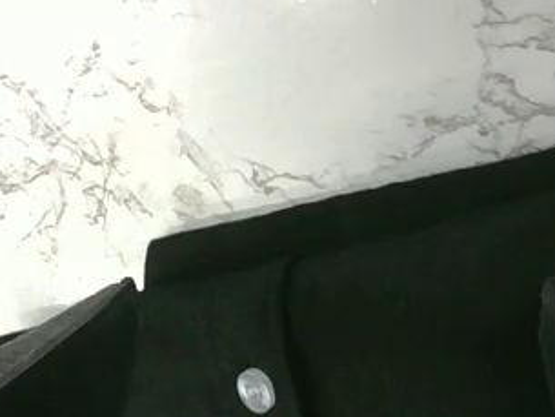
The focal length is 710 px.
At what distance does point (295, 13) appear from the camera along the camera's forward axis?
0.643 feet

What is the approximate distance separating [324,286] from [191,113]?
0.241 feet

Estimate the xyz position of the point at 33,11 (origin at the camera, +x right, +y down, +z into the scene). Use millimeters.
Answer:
(-82, -67, 250)

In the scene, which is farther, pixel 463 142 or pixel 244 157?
pixel 244 157

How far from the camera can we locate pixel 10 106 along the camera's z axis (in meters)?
0.266

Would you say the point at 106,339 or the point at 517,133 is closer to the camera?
the point at 106,339

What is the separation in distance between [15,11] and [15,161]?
5.4 cm

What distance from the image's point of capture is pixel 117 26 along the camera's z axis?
0.231 m

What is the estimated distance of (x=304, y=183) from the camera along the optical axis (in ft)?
0.677

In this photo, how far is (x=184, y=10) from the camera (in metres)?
0.216

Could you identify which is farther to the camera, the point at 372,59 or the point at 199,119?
the point at 199,119

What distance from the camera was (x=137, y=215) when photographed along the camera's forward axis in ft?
0.801

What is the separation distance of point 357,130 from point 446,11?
0.040m

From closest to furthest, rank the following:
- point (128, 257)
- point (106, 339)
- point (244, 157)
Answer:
point (106, 339) → point (244, 157) → point (128, 257)

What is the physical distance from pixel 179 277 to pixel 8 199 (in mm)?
93

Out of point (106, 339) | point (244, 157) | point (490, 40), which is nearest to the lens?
point (106, 339)

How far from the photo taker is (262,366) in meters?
0.194

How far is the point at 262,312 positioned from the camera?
19.2cm

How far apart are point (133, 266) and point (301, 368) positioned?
8.6 cm

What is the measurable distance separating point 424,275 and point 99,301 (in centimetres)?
7.6

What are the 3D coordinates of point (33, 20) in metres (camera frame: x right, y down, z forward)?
(-0.083, -0.064, 0.251)

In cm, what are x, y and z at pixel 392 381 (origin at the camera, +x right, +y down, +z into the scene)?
(2.9, 4.3, 17.7)

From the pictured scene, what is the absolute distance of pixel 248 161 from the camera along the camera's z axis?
0.706ft
